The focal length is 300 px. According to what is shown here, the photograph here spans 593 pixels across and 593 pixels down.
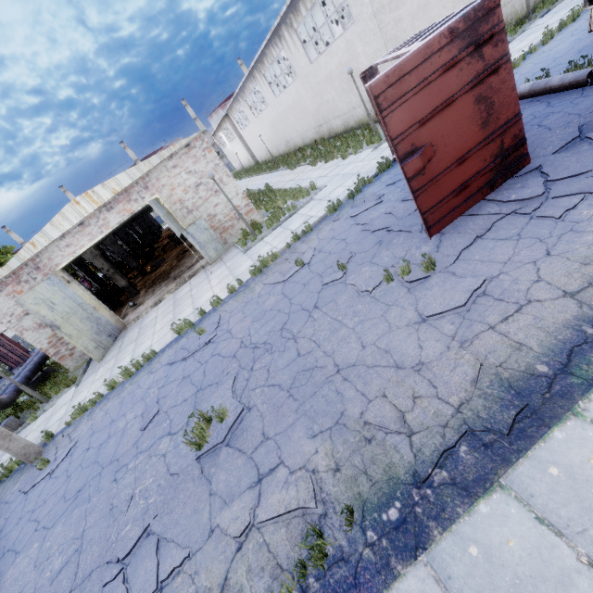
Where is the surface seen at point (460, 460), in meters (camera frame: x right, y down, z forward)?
(1.71, 1.71, 3.08)

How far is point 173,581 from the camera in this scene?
3848mm

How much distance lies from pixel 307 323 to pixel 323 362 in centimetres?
136

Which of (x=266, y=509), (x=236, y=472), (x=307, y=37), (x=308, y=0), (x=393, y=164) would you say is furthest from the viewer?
(x=307, y=37)

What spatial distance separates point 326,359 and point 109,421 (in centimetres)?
701

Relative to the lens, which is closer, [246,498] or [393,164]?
[246,498]

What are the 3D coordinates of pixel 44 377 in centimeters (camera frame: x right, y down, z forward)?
(-1381, 443, 1622)

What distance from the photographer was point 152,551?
14.2 ft

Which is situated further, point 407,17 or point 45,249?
point 407,17

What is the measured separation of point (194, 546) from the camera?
406cm

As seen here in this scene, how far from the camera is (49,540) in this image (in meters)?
5.91

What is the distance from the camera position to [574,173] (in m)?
5.23

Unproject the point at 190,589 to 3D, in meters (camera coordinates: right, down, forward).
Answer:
(-1.31, 3.61, 3.65)

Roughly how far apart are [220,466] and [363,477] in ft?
8.01

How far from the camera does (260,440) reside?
479 centimetres

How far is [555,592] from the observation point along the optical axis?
2168 mm

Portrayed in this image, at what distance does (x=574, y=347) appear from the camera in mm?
3273

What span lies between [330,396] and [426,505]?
6.36ft

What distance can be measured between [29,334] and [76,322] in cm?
320

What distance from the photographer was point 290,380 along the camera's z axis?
545 cm

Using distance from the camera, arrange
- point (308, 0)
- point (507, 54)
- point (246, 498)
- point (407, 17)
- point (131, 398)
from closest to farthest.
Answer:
point (246, 498) → point (507, 54) → point (131, 398) → point (407, 17) → point (308, 0)

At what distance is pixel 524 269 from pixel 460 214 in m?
2.18

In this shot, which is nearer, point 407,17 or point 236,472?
point 236,472
